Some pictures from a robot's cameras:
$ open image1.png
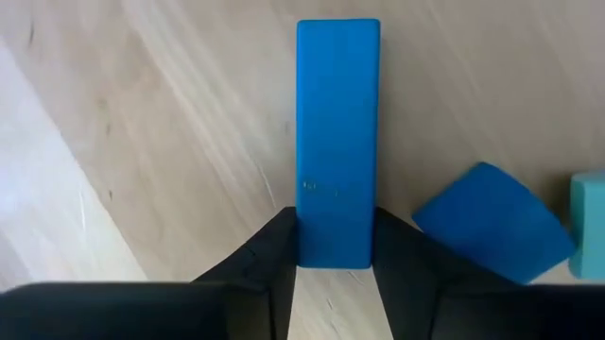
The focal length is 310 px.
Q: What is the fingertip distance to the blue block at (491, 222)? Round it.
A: 2 inches
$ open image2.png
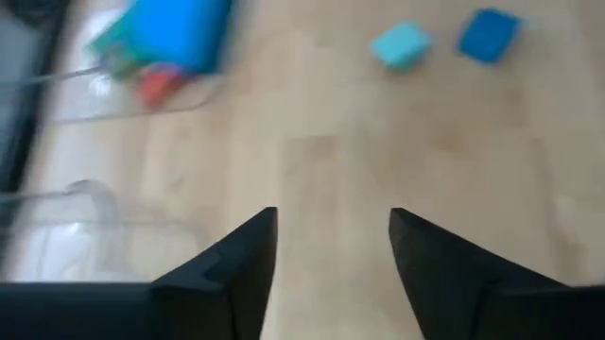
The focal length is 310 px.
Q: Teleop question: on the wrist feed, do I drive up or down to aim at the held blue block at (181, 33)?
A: Up
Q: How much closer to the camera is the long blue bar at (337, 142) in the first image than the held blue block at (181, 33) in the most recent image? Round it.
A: 8 inches
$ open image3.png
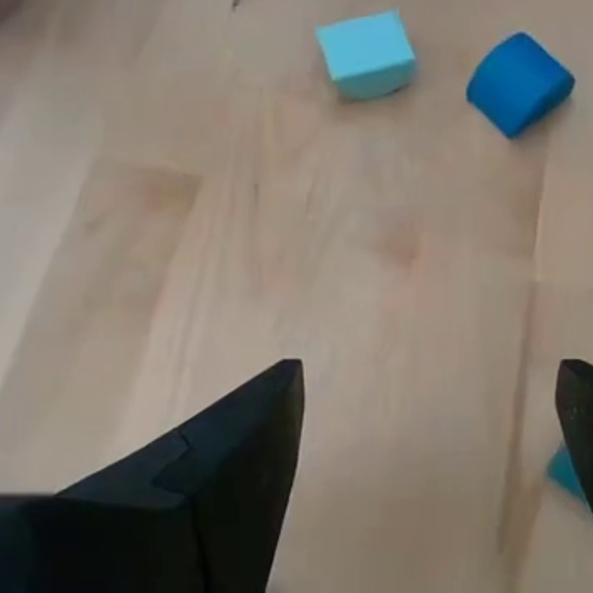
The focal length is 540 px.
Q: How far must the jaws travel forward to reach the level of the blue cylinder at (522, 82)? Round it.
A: 5 inches
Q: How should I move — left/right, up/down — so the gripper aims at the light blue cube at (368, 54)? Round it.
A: 1 inch left, 3 inches up
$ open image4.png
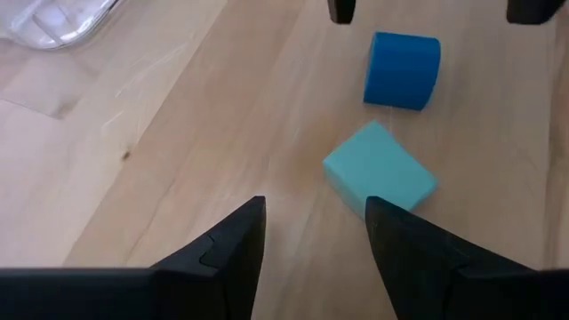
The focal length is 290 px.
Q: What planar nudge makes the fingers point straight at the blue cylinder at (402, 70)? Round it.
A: 2 inches right, 2 inches up
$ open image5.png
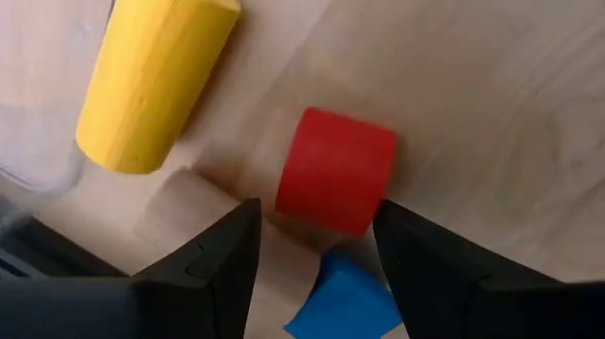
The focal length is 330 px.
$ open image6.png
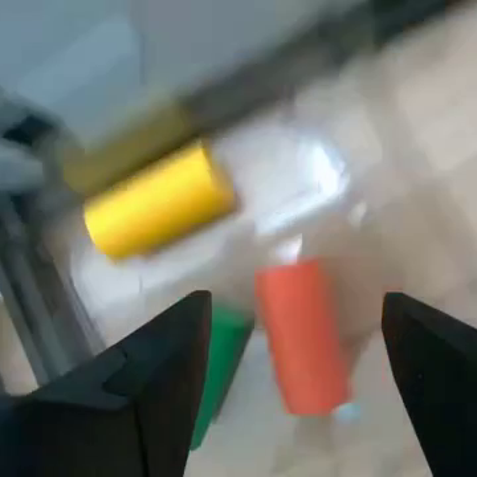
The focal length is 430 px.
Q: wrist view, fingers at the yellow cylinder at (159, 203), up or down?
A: Up
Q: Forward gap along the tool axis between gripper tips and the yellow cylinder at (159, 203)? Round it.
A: 3 inches
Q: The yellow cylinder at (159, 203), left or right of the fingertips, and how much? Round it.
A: 2 inches left
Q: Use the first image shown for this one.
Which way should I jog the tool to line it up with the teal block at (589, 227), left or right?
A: Right
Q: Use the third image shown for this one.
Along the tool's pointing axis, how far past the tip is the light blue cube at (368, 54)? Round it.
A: 6 inches
